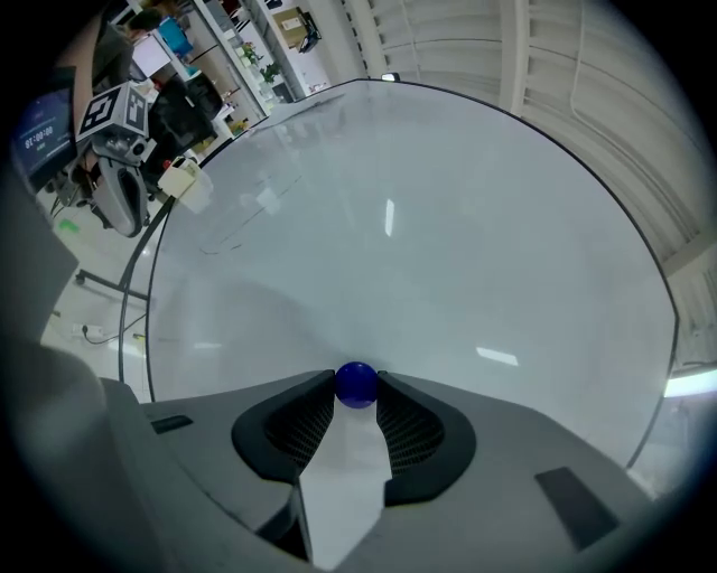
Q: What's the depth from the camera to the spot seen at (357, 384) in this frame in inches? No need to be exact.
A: 4 in
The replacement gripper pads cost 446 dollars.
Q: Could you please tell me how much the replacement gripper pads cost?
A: 446 dollars
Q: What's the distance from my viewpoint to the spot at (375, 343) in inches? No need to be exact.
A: 5 in
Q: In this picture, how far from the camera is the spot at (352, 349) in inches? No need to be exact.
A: 5 in
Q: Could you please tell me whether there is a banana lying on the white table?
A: No, there isn't.
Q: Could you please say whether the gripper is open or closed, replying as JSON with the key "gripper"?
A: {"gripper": "closed"}
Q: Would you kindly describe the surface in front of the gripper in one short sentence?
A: It is a smooth, glossy white tabletop with a dark edge.
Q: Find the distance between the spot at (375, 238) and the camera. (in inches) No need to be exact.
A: 6 in
